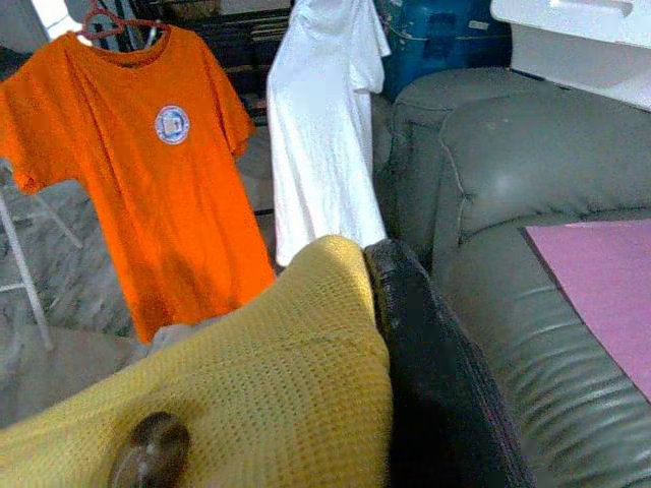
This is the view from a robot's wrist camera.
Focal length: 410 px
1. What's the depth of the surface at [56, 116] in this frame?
~65.5 centimeters
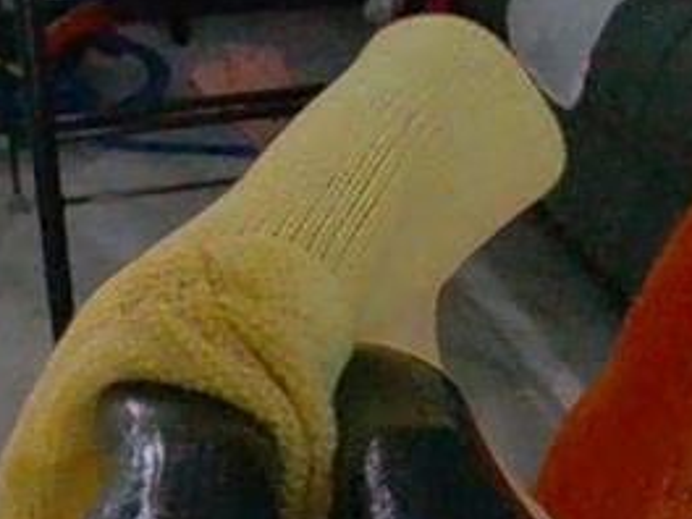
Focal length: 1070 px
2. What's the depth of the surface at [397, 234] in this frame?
~10.1 centimeters
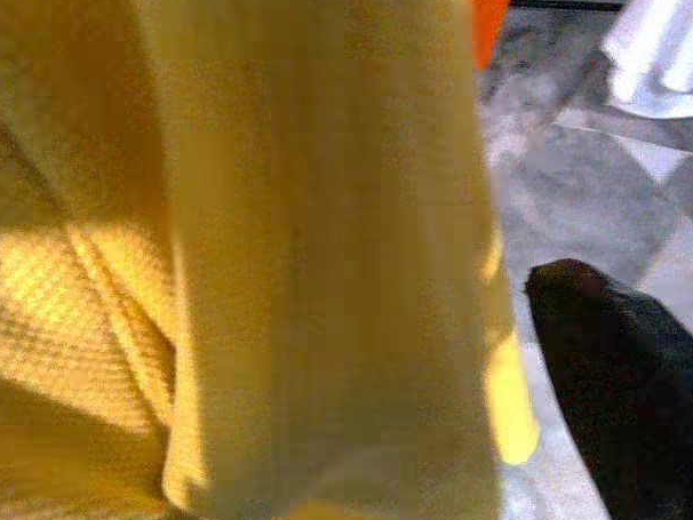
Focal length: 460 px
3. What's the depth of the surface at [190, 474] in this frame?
~6.6 centimeters
